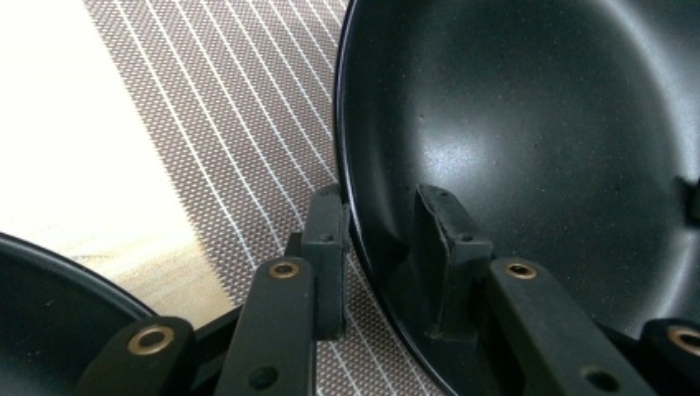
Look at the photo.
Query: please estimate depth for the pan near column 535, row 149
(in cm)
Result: 15.7
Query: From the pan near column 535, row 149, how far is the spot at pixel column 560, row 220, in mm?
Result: 33
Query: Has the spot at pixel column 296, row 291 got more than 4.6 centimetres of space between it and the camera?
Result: Yes
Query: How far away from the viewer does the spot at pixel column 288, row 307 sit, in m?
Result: 0.060
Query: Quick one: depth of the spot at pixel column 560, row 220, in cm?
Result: 15.4
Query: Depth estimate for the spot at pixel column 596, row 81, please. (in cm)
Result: 16.8
